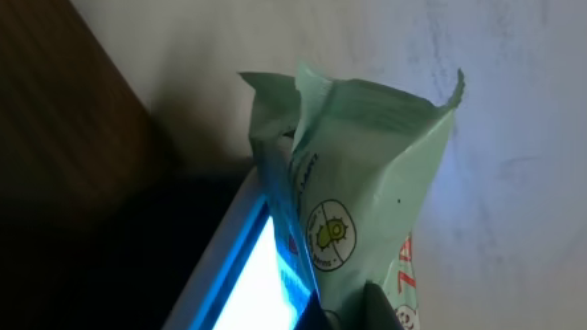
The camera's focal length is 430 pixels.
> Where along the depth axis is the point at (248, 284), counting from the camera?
13.1 cm
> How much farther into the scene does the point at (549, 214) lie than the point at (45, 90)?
3.1 cm
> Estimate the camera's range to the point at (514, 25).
15.8 cm
